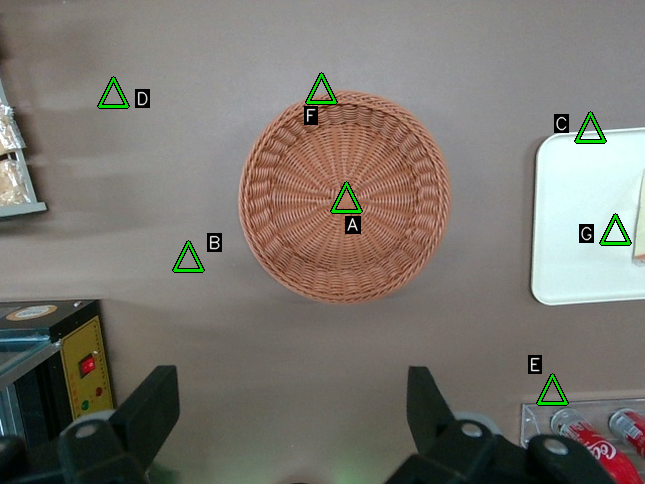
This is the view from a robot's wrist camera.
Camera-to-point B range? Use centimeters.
61.5 centimetres
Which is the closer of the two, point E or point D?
point D
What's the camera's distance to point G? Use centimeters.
60.1 centimetres
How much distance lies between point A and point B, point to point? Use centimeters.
26.5 centimetres
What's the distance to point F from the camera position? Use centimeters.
56.6 centimetres
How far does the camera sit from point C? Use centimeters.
57.4 centimetres
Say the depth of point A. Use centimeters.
58.7 centimetres
